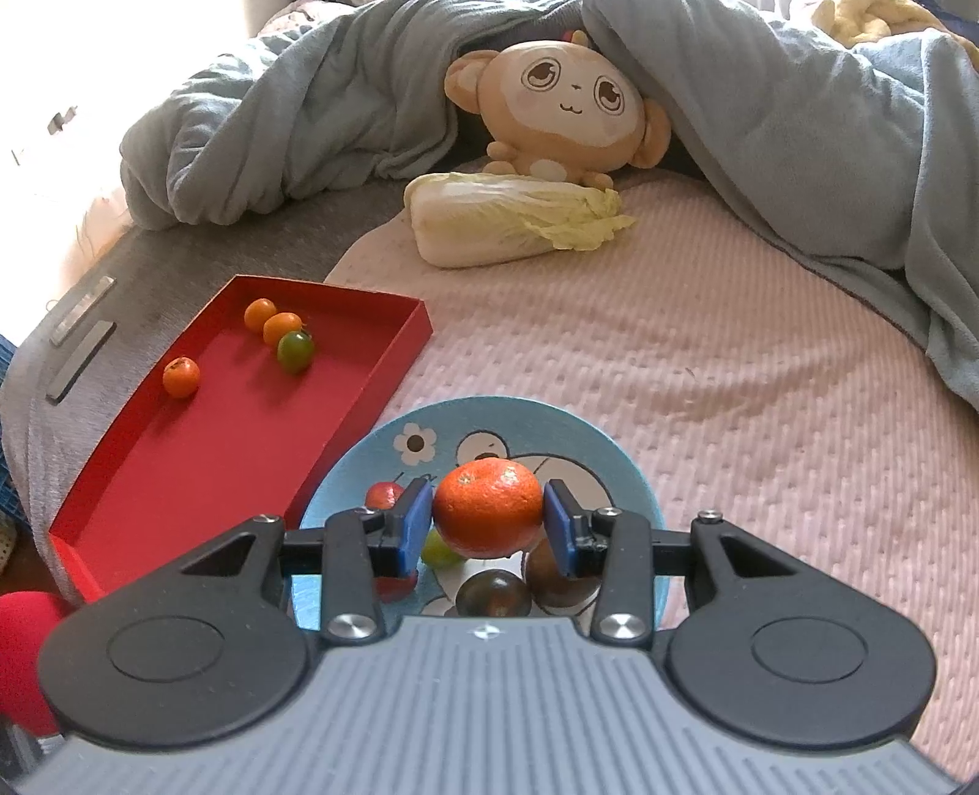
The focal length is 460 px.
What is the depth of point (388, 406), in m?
0.319
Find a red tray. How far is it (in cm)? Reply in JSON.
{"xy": [175, 473], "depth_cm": 30.8}
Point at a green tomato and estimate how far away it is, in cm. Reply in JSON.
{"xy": [297, 349], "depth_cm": 33.8}
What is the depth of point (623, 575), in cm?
7.1
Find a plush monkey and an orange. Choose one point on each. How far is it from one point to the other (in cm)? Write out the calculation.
Plush monkey: at (562, 117), depth ~ 37.1 cm
Orange: at (487, 509), depth ~ 13.4 cm
Gap across the image ~ 29.3 cm
Depth gap = 37.1 - 13.4 = 23.7 cm
Distance = sqrt(gap across the image**2 + depth gap**2) = sqrt(29.3**2 + 23.7**2) = 37.7 cm
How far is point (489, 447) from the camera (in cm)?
28.4
